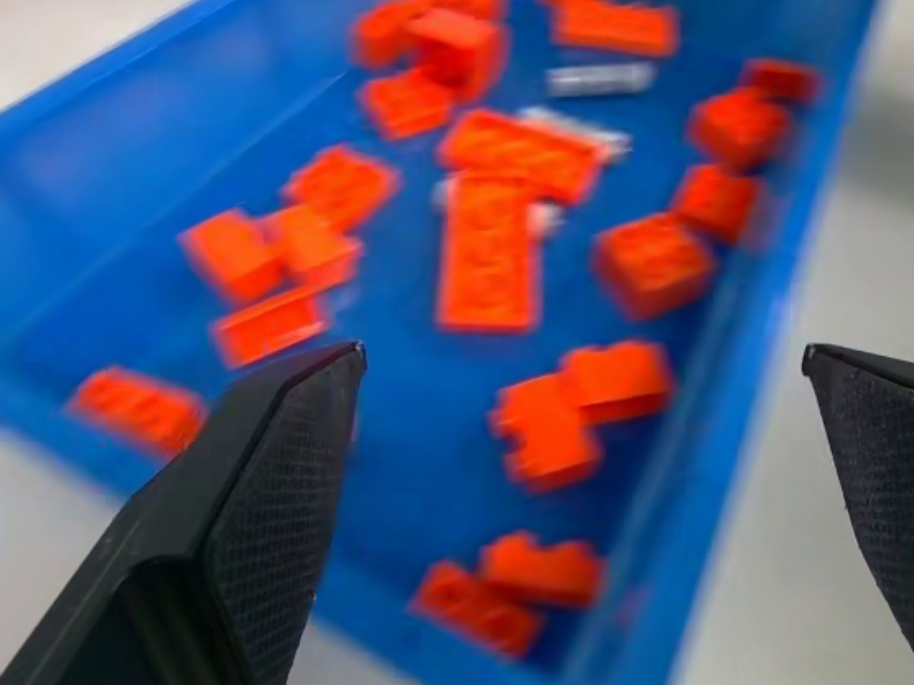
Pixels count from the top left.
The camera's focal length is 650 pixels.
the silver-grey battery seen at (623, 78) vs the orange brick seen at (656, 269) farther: silver-grey battery
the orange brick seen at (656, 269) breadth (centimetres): 4
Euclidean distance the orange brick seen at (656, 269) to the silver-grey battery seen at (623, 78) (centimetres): 12
